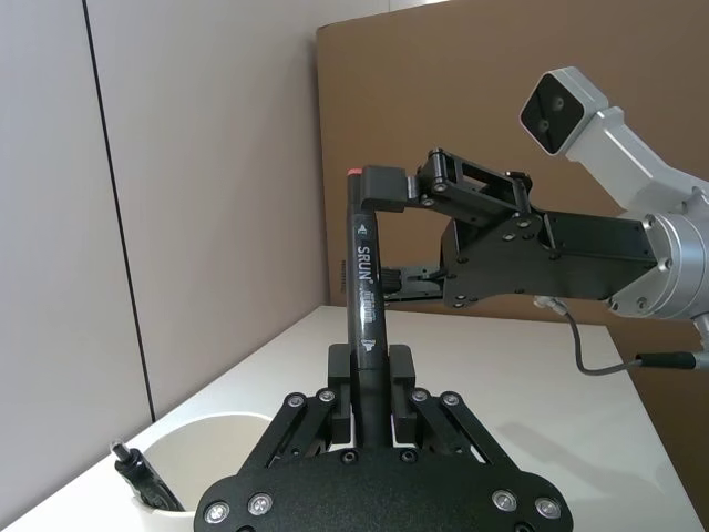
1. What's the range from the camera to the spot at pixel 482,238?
0.192 m.
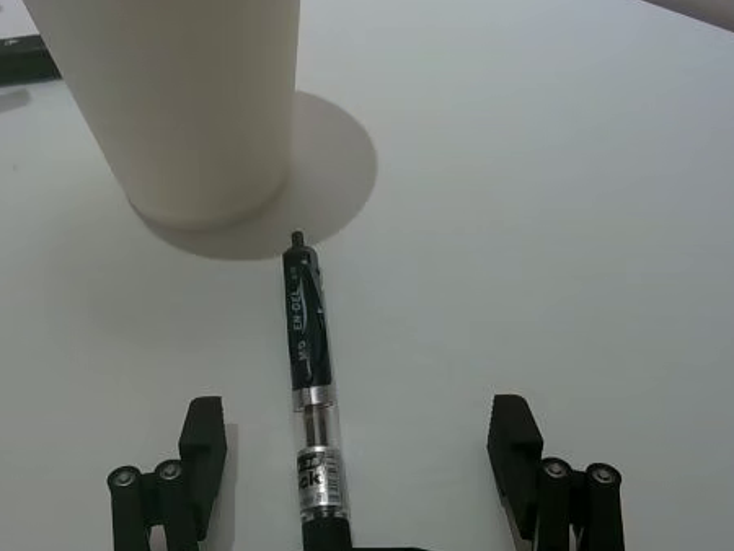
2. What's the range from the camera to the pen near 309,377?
0.183 m.
